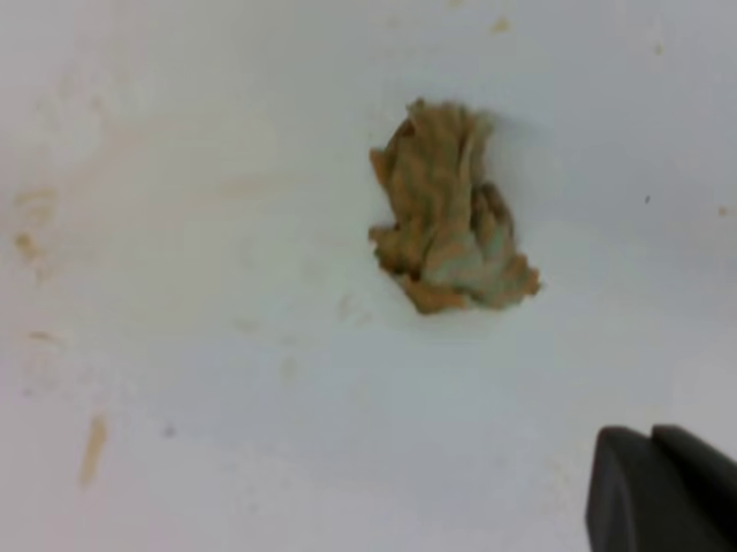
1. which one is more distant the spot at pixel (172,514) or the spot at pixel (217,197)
The spot at pixel (217,197)
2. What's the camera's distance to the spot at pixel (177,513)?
About 330 mm
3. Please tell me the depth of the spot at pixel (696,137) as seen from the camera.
About 407 mm
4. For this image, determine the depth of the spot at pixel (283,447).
About 338 mm
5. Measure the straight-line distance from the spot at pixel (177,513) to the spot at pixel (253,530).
About 37 mm
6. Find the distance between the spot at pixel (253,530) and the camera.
About 328 mm
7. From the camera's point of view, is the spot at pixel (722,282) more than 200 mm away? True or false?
True
